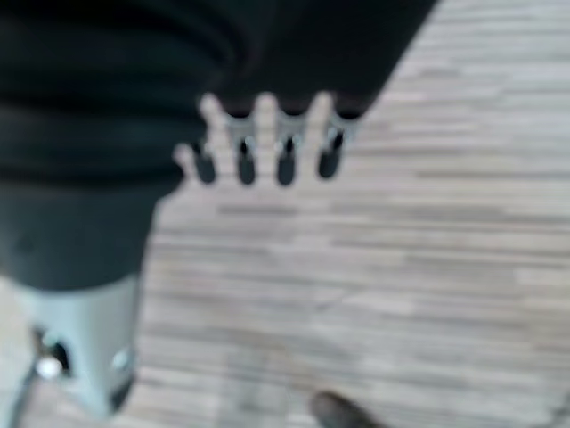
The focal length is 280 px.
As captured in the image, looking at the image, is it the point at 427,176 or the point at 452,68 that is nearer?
the point at 427,176

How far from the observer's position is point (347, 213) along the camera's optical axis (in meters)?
0.671

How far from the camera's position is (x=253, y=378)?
58.5 centimetres

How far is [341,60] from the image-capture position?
7.5 cm

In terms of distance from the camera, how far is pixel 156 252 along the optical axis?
754 mm

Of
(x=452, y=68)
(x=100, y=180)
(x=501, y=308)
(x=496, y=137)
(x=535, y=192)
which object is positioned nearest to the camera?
(x=100, y=180)

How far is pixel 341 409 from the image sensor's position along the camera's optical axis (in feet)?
1.679

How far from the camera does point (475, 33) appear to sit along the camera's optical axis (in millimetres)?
786

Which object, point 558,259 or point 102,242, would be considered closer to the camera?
point 102,242

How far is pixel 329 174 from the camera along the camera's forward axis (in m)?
0.132

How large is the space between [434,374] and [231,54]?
0.629 m

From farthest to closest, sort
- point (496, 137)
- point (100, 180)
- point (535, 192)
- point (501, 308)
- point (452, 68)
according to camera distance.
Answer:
point (452, 68) → point (496, 137) → point (535, 192) → point (501, 308) → point (100, 180)

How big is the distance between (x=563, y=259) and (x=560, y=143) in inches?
10.80

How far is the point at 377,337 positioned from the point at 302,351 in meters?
0.153

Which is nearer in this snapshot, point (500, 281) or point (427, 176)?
point (500, 281)

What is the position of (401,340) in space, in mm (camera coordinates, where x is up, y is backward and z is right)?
(-219, -549, 252)

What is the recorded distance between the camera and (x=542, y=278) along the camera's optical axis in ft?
1.750

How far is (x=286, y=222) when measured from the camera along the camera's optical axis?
27.47 inches

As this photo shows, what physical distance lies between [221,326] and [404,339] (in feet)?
1.262

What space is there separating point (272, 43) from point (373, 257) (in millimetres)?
604

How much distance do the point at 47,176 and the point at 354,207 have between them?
0.661 meters

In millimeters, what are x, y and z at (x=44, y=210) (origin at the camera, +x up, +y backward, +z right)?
(4, -64, -51)

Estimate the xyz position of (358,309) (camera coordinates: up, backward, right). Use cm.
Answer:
(-17.1, -58.6, 18.1)
